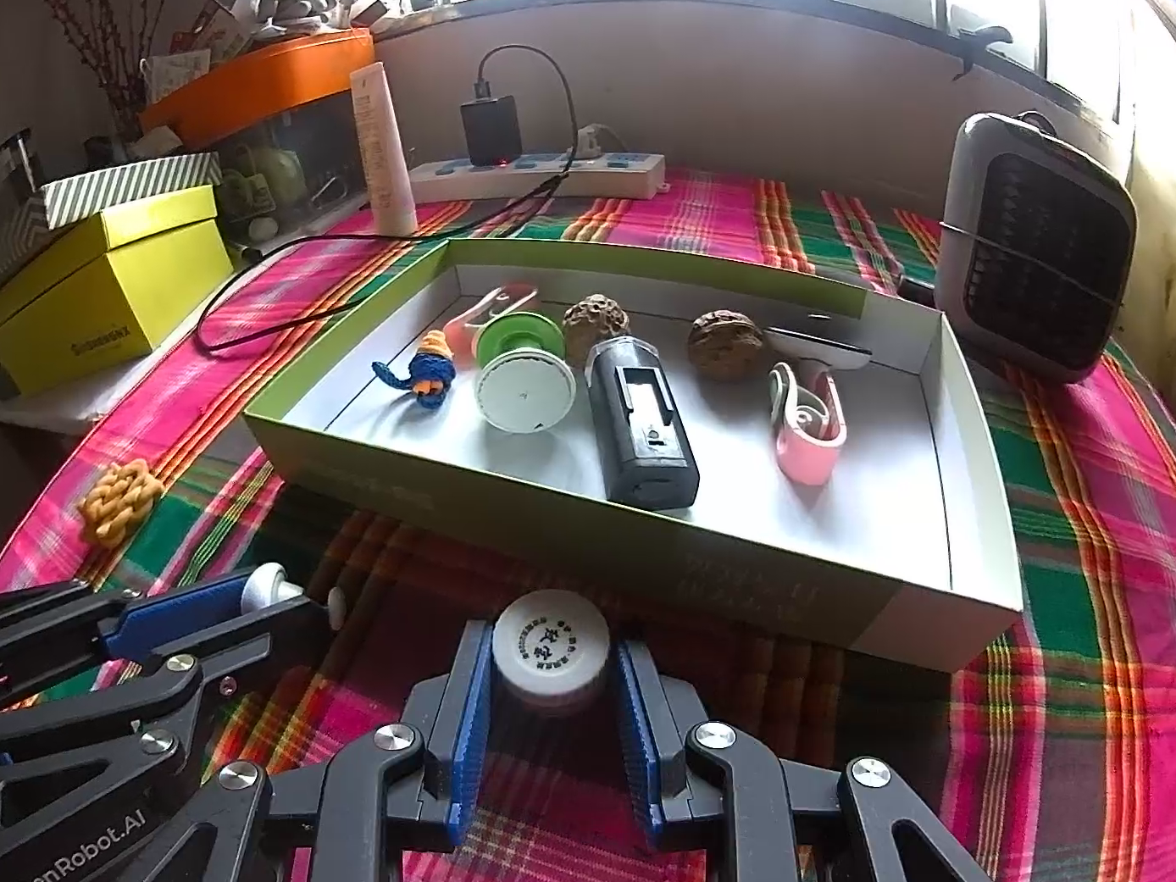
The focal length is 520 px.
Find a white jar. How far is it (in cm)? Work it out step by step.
Pixel: (551, 651)
Opposite edges: (533, 708), (566, 590)
Size in the image = √((566 - 533)² + (708 - 590)²) = 123 px
Physical size ≈ 2.8 cm
Depth = focal length × physical size / size in the image = 520 × 2.8 / 123 = 11.8 cm
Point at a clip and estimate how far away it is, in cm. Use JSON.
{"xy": [806, 426], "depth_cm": 16.2}
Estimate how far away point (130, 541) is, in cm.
18.1
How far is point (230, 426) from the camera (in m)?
0.222
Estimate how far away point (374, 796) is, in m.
0.065
